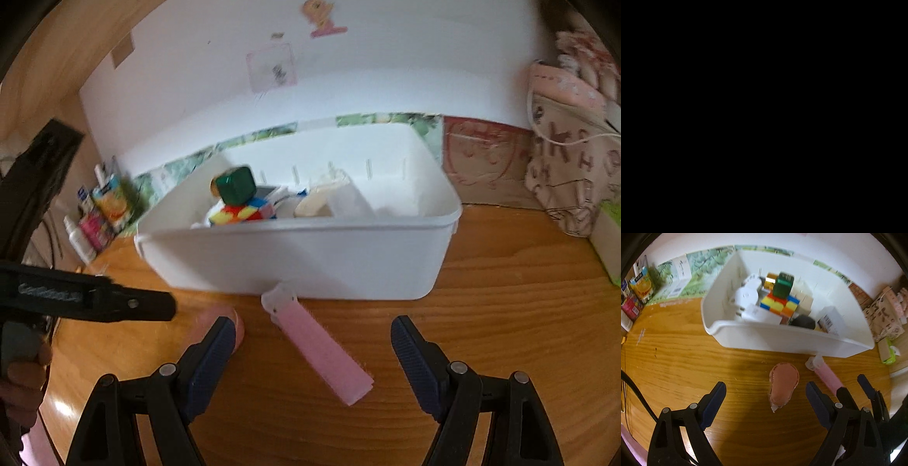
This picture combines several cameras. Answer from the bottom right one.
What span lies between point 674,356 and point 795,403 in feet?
0.793

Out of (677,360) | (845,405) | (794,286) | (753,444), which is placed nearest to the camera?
(845,405)

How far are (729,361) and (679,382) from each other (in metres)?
0.106

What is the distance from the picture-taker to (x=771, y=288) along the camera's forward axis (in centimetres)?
15.8

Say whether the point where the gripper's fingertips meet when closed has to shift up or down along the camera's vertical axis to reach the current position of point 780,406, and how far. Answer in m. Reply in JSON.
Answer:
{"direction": "down", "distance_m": 0.046}

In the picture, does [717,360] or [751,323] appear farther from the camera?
[717,360]

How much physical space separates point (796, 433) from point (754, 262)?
0.399 metres

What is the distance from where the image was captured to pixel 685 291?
22.0 centimetres

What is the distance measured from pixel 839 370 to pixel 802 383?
10.5 centimetres

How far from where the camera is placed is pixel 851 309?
204 mm

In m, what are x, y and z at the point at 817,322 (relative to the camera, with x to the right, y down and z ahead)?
(0.123, -0.071, 0.227)

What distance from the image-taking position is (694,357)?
169 mm

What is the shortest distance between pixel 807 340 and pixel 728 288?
17.8 cm

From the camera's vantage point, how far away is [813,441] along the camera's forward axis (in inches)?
5.71

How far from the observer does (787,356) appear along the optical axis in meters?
0.198

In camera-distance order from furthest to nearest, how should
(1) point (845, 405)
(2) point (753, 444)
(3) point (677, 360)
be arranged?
(3) point (677, 360) > (2) point (753, 444) > (1) point (845, 405)

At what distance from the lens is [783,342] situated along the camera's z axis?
151 mm

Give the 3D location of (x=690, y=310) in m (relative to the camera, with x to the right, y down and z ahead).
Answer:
(-0.173, -0.099, 0.201)

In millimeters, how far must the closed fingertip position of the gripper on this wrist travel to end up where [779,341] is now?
56

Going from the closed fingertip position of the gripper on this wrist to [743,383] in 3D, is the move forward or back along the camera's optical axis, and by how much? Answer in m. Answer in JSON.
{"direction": "forward", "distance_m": 0.039}

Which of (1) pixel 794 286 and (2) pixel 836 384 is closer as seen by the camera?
(2) pixel 836 384

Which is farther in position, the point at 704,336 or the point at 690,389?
the point at 704,336

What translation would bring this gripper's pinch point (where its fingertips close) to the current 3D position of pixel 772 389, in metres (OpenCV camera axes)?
(0.013, 0.020, 0.028)

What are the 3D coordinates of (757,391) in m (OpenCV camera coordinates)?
(-0.011, 0.061, 0.169)

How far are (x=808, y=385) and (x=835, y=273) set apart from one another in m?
0.341

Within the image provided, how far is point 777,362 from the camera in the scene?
0.191 m

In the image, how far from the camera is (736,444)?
129 mm
